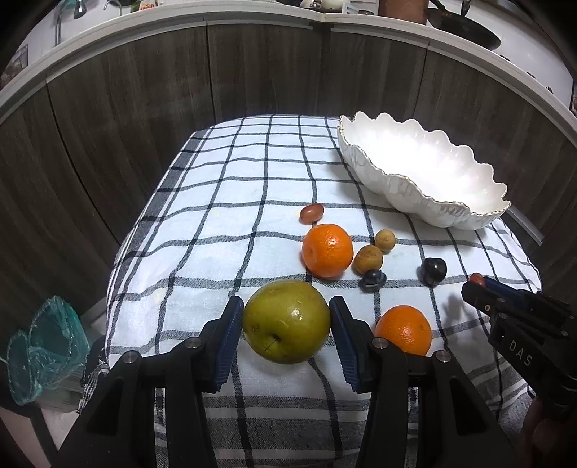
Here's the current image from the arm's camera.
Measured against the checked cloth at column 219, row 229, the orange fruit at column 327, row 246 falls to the right in the image.
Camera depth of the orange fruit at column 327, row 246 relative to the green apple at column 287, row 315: farther.
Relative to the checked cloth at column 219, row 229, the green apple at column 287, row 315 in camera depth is closer.
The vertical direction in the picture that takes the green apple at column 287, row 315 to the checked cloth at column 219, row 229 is up.
